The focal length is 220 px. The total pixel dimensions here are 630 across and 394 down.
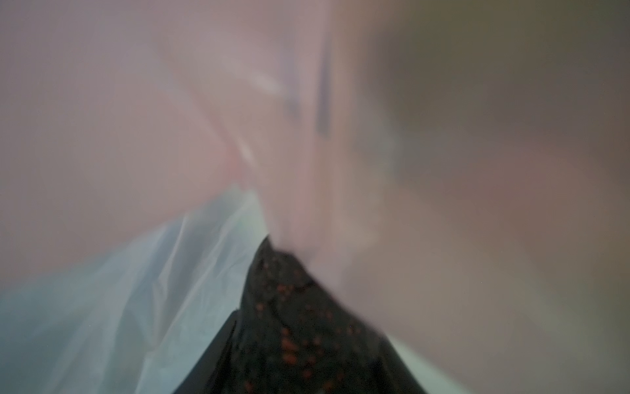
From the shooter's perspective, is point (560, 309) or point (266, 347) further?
point (560, 309)

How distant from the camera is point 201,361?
61 millimetres

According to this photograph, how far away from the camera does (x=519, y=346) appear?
0.409ft

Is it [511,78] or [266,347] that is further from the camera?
[511,78]

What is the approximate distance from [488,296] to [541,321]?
2.2cm

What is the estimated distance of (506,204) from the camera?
0.381ft

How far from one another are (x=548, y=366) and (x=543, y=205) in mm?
83

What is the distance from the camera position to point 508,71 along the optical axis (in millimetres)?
106

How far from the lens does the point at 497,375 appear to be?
13.5 centimetres

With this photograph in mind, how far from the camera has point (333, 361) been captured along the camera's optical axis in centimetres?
6.0

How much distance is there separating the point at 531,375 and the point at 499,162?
114mm

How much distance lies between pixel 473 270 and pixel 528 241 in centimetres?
3.0

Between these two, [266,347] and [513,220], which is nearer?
[266,347]

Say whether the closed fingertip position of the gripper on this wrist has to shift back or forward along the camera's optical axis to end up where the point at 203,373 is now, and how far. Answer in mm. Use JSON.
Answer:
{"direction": "back", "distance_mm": 38}

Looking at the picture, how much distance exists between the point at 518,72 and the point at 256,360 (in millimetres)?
156

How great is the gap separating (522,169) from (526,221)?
0.082ft

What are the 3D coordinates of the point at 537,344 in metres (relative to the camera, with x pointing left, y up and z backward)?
(-0.128, -0.074, -0.119)

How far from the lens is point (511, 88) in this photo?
0.106 metres

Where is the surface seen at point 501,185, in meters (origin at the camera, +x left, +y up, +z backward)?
(-0.106, 0.006, -0.116)

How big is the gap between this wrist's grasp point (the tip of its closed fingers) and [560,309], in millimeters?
130

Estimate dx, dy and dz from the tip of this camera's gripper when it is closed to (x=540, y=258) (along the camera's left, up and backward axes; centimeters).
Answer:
(-12.1, 2.2, -1.6)

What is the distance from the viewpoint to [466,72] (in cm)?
11.6

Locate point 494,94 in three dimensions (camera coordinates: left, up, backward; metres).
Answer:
(-0.097, 0.048, -0.110)

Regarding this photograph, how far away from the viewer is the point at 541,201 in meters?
0.107
